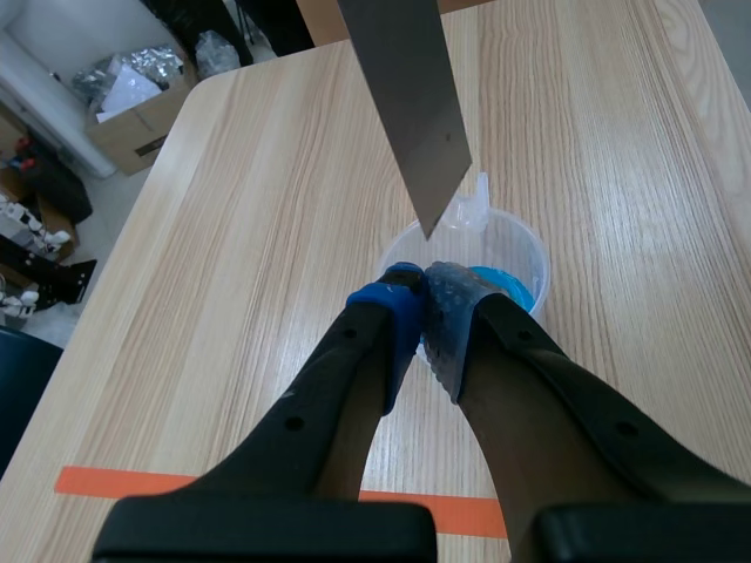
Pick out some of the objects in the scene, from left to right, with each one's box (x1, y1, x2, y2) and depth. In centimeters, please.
- cardboard box: [0, 103, 27, 160]; 208.4 cm
- clear plastic bag: [22, 303, 81, 348]; 173.9 cm
- orange tape strip: [54, 466, 507, 538]; 26.3 cm
- clear plastic bag: [72, 45, 183, 106]; 204.7 cm
- cardboard box: [86, 63, 197, 175]; 208.0 cm
- clear plastic bag: [196, 30, 241, 80]; 197.3 cm
- clear plastic cup: [378, 174, 550, 320]; 26.6 cm

